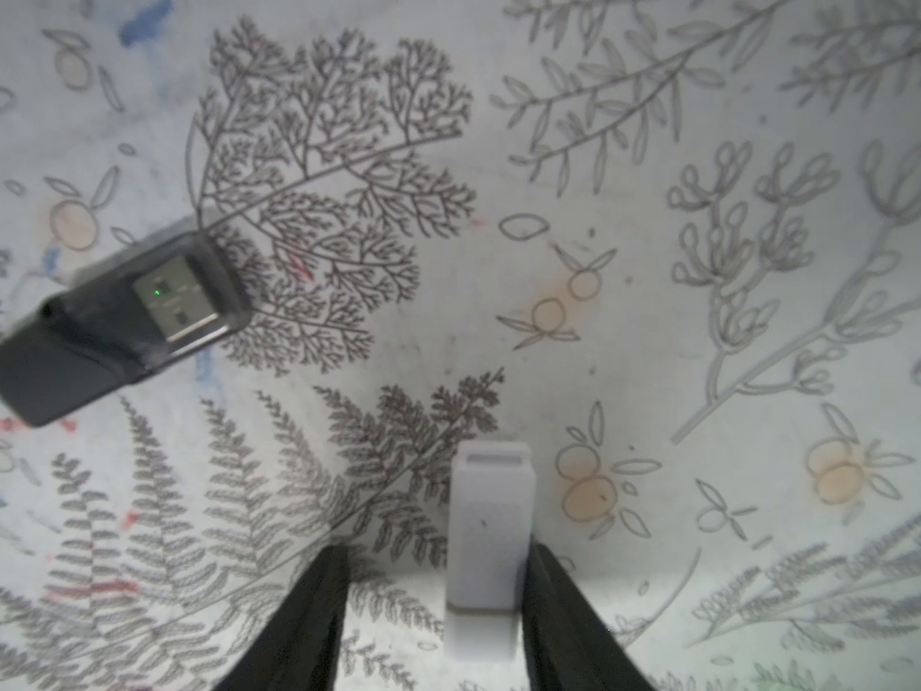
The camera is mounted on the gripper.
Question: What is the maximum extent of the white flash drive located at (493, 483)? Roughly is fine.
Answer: 2 inches

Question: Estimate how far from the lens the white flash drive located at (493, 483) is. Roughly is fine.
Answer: 3 inches

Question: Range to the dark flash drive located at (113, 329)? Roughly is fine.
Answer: 3 inches

